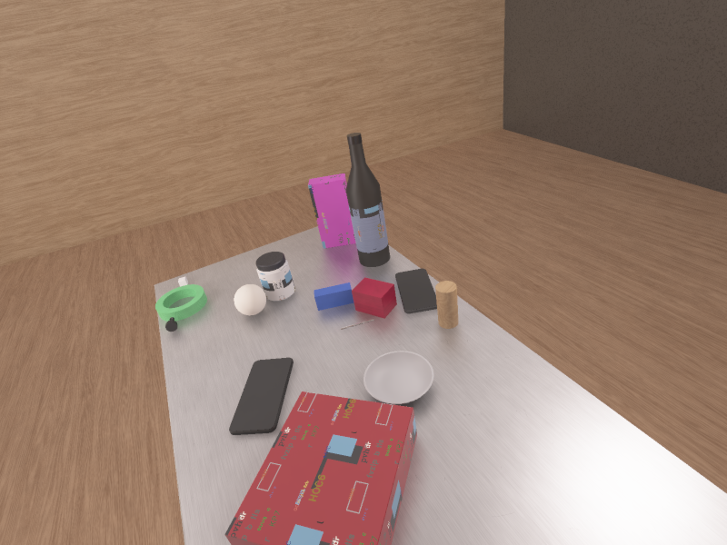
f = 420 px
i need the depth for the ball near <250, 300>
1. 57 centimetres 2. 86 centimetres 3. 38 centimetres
2.

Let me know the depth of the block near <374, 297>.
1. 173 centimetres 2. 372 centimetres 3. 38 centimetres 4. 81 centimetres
4.

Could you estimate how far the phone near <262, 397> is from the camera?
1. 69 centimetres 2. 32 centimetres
1.

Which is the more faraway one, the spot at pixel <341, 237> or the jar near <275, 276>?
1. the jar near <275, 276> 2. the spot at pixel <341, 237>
2.

